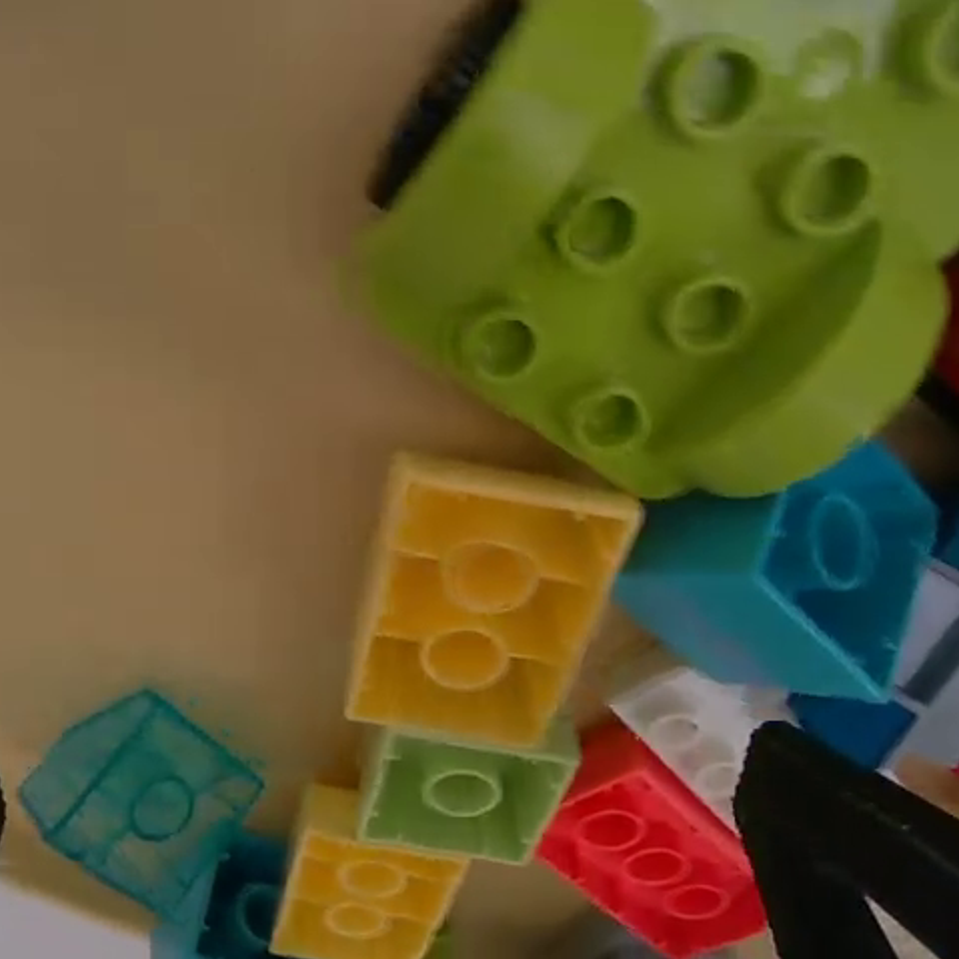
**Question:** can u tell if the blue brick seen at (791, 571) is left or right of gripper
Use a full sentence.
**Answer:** Compared with the jaws, the blue brick seen at (791, 571) is off to the right.

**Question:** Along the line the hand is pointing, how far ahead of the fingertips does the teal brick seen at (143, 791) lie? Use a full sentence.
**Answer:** The gripper's remaining advance to be level with the teal brick seen at (143, 791) is 4.6 cm.

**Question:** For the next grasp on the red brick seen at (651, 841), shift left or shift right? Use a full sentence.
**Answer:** In this image, the red brick seen at (651, 841) sits on the gripper's right.

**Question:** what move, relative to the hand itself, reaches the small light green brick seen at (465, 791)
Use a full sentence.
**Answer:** In gripper coordinates, the offset from the fingertips to the small light green brick seen at (465, 791) is 1.7 cm to the right, 3.8 cm down and 3.2 cm forward.

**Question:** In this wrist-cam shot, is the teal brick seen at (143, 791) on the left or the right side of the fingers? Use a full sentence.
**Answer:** For alignment with the teal brick seen at (143, 791), the direction of travel is left.

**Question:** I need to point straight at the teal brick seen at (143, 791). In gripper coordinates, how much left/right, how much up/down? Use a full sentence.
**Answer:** To center the teal brick seen at (143, 791) on the tool axis, the gripper moves 4.7 cm to the left and 5.4 cm down.

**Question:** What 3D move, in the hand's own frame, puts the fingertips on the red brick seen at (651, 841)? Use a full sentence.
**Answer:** Using the gripper's own axes, the move from the fingertips to the red brick seen at (651, 841) is 5.8 cm to the right, 6.2 cm down and 4.1 cm forward.

